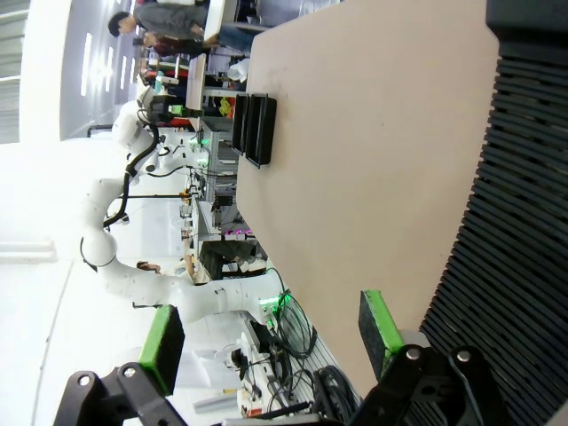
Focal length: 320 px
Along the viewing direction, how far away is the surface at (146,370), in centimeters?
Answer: Around 9.8 cm.
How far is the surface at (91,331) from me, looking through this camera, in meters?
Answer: Around 2.797 m.
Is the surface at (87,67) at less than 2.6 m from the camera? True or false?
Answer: False.
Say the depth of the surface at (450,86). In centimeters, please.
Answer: Around 28.9 cm.
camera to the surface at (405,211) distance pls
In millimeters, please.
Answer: Around 370 mm.
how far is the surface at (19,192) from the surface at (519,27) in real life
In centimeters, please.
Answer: Around 477.9 cm.
